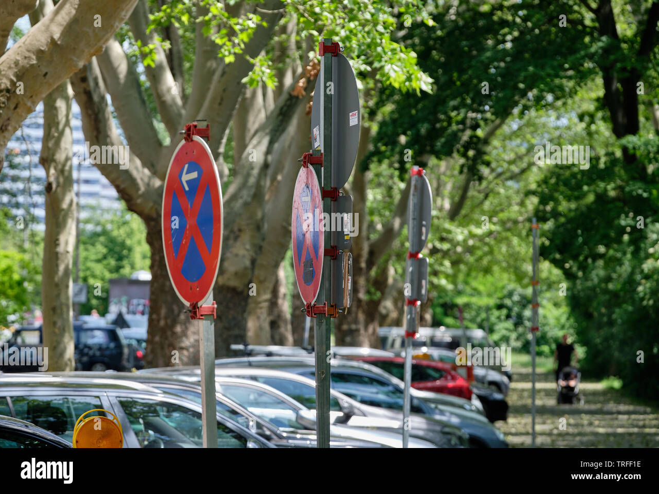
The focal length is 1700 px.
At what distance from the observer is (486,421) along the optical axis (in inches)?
964

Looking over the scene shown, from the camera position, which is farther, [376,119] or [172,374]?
[376,119]

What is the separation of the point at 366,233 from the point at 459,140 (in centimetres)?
1482

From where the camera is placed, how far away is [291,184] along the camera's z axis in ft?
92.7

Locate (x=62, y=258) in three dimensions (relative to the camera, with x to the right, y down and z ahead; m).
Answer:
(-4.20, 0.17, 26.66)

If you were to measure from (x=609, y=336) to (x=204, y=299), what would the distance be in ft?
173

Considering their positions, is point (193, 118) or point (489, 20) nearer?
point (193, 118)

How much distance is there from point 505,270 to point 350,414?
53520 millimetres

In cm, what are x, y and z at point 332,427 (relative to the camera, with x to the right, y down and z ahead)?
(2, 172, 1614)

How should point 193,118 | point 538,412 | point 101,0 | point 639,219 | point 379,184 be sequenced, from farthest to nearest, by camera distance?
point 379,184
point 538,412
point 639,219
point 193,118
point 101,0

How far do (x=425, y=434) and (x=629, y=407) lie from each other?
991 inches

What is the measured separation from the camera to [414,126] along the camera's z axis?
30.8 meters

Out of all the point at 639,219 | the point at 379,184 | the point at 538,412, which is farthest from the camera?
the point at 379,184

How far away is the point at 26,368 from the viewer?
154ft

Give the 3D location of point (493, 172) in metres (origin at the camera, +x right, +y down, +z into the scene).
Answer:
(6.48, -2.95, 67.12)

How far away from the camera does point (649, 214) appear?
99.9 feet

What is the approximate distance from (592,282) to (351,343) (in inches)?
724

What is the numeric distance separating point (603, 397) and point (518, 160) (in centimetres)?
1607

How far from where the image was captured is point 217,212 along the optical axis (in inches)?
284

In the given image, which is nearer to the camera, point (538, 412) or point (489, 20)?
point (489, 20)

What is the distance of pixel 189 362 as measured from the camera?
23158 millimetres

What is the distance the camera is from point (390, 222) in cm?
4466

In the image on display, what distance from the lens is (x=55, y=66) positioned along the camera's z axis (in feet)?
38.1
